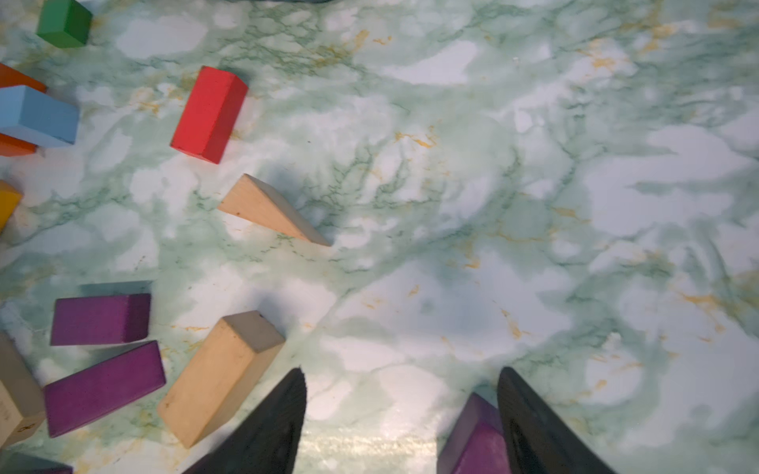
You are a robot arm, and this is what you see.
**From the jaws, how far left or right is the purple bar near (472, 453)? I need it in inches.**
right by 1.4 in

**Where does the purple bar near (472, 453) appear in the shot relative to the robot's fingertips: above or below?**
below

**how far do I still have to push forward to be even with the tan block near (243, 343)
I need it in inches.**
1.5 in

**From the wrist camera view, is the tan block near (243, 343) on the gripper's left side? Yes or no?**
yes

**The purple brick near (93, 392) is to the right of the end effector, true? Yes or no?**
no

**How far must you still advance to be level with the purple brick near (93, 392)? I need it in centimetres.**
4.2 cm

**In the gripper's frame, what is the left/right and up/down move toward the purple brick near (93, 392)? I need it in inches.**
left by 7.4 in, down by 2.7 in

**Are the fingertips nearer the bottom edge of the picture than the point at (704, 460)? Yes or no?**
no

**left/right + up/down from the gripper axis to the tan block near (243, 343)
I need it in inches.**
left by 3.2 in, down by 1.0 in

